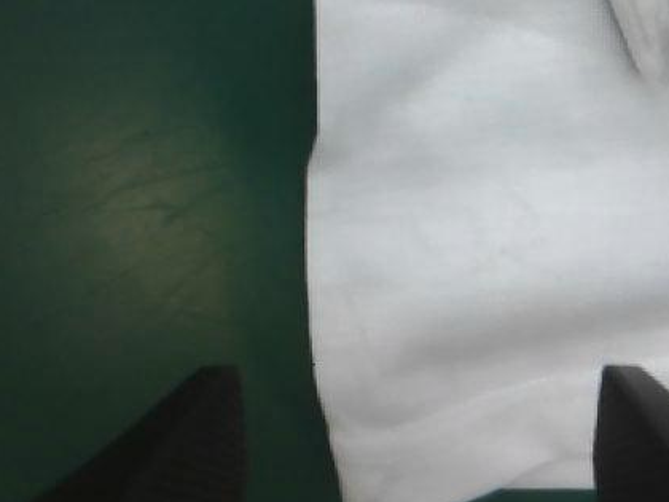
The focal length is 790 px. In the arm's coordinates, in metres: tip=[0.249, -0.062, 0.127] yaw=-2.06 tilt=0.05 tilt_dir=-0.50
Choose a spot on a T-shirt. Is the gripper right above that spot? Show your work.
T-shirt: at (553, 270)
Where the gripper would land: (424, 300)
Error right in the picture ≈ 0.026 m
Error up in the picture ≈ 0.006 m
Picture right, in the arm's axes = (cos(yaw), sin(yaw)) = (cos(-2.06), sin(-2.06)) = (-0.470, -0.883)
Picture up, in the arm's axes = (-sin(yaw), cos(yaw)) = (0.883, -0.470)
Move = error right × picture right + error up × picture up = 0.026 × (-0.470, -0.883) + 0.006 × (0.883, -0.470) = (-0.007, -0.026) m
Target = tip + move = (0.249, -0.062) + (-0.007, -0.026) = (0.242, -0.088) m
Distance to move = √((-0.007)² + (-0.026)²) = 0.027 m
Lined up (within 0.02 m)? 0.027 ≥ 0.02, so no
